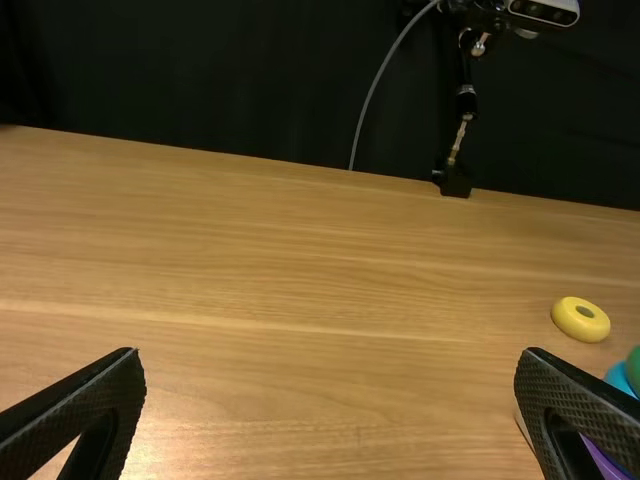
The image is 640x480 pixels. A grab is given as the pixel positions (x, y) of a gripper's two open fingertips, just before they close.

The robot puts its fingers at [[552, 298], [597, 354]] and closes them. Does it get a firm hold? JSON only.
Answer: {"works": true}

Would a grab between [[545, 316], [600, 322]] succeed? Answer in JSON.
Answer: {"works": true}

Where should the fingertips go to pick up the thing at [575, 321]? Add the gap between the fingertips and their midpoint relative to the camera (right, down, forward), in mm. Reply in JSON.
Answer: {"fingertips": [[541, 303], [616, 347]], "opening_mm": 71, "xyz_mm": [244, 83, 373]}

